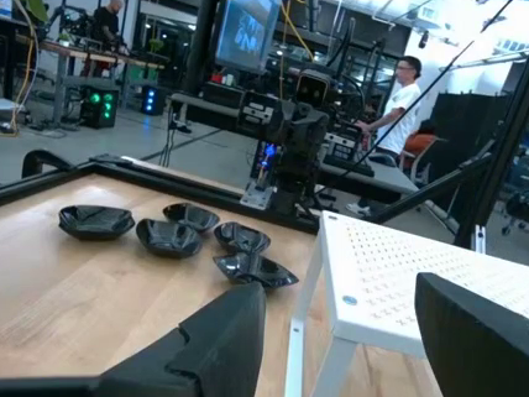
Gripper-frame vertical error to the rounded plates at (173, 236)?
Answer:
You'd move 145mm down.
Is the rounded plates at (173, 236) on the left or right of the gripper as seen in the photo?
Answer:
I'm going with left.
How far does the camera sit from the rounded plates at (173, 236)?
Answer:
The depth is 522mm.
